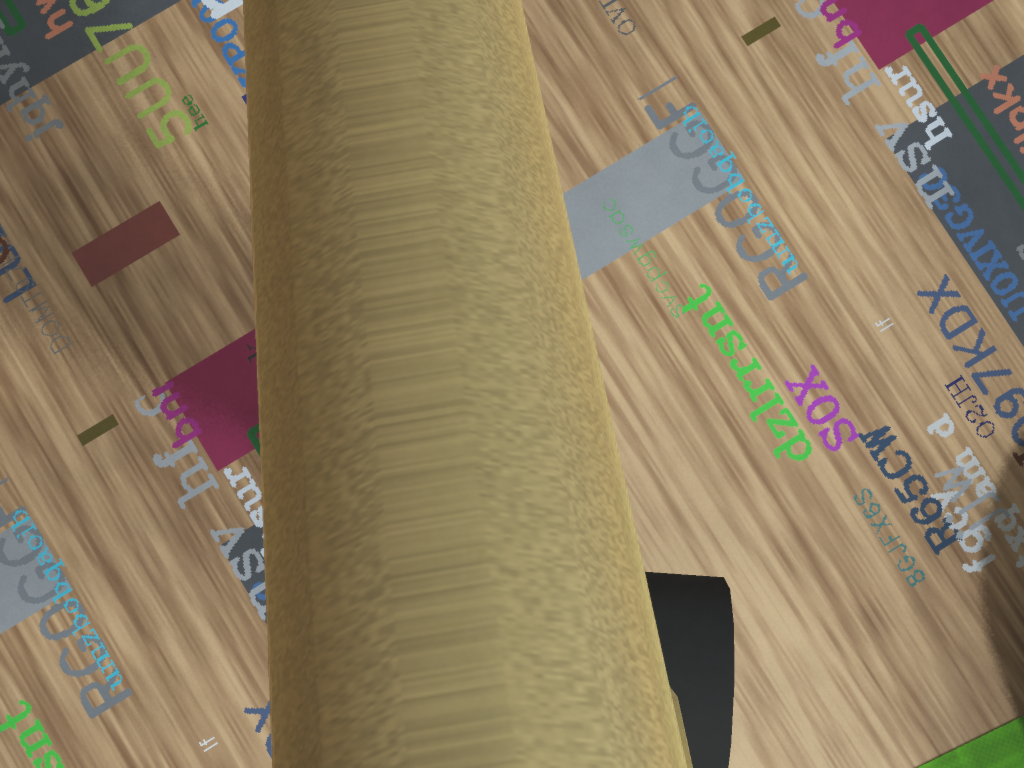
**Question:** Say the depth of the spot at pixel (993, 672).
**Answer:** 603 mm

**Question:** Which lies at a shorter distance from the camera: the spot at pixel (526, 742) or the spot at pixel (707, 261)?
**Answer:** The spot at pixel (526, 742)

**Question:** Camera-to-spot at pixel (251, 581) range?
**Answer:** 607 mm

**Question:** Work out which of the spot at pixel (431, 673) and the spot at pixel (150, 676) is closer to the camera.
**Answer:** The spot at pixel (431, 673)

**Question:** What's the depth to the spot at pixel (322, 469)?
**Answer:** 214 mm

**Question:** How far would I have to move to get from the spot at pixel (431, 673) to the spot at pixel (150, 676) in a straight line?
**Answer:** 436 mm

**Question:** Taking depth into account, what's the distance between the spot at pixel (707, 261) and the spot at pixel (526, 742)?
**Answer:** 454 mm

